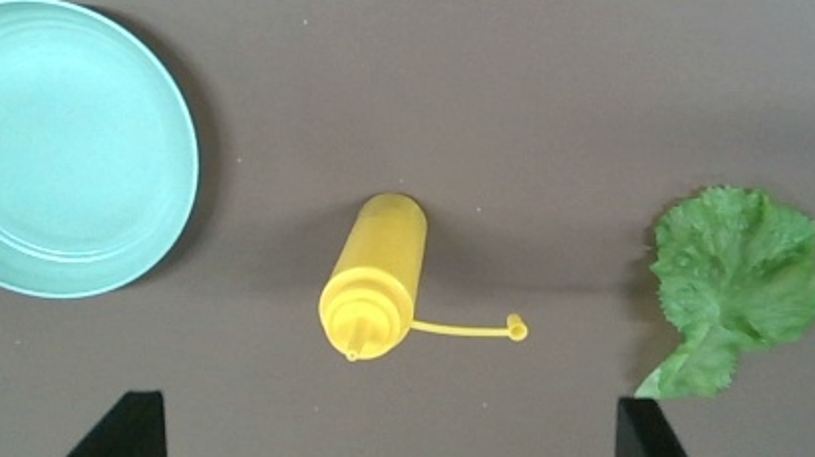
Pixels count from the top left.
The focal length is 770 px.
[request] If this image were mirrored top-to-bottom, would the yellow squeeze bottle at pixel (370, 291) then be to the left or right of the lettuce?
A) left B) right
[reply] A)
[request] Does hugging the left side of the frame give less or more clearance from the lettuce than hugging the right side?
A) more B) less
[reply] A)
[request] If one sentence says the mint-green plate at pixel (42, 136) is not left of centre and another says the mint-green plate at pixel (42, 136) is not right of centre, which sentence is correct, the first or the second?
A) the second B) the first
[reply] A)
